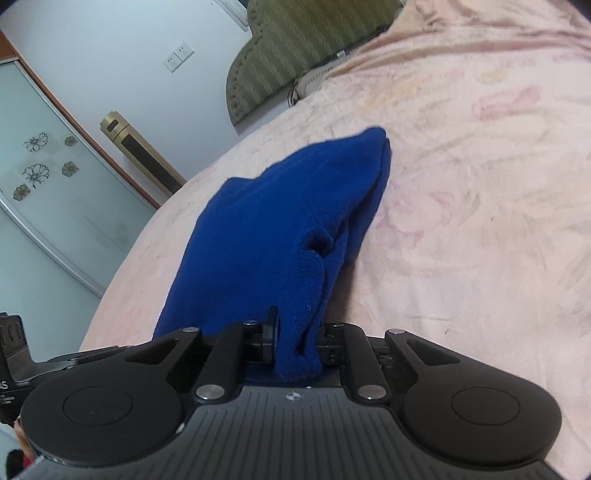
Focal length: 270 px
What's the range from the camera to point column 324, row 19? 105.2 cm
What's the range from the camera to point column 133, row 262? 63.1 cm
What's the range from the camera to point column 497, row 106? 17.0 cm
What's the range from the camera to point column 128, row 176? 150.2 cm
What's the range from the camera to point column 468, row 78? 22.3 cm
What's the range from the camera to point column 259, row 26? 106.0 cm
